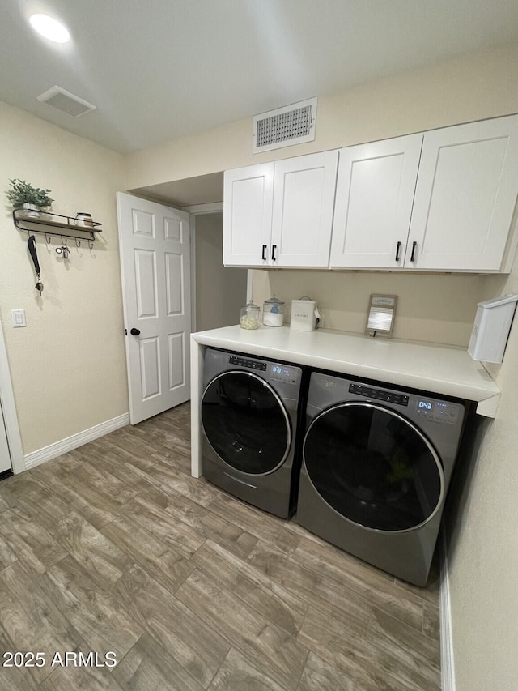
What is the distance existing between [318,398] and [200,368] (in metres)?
0.81

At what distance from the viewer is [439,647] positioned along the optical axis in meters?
1.08

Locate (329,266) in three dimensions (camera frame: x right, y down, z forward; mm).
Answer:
(415, -470, 1587)

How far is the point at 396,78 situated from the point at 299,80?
1.58 ft

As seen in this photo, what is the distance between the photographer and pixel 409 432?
3.72 feet

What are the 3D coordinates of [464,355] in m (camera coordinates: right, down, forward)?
(1.14, 0.05, 1.48)

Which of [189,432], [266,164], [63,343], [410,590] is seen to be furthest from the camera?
[189,432]

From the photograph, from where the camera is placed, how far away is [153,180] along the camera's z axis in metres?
2.16

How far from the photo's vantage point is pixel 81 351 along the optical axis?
2.23 metres

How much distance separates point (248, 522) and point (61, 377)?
1779 millimetres

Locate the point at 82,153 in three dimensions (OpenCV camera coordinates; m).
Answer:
(-1.34, -1.45, 2.03)

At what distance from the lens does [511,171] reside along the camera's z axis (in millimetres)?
1148

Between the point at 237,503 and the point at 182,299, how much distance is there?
6.55 ft

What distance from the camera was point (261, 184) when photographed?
1.71 metres

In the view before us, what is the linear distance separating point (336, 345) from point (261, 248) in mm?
799

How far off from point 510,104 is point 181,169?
188 centimetres

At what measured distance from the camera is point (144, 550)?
1406 millimetres

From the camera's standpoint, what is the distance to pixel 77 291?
83.8 inches

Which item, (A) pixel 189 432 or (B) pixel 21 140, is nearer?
(B) pixel 21 140

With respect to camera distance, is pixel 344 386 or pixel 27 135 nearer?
pixel 344 386

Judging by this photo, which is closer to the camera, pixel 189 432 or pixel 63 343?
pixel 63 343

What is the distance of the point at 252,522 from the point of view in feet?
5.27

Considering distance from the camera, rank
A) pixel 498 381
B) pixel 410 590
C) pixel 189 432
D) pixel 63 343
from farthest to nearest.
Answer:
pixel 189 432 > pixel 63 343 > pixel 410 590 > pixel 498 381
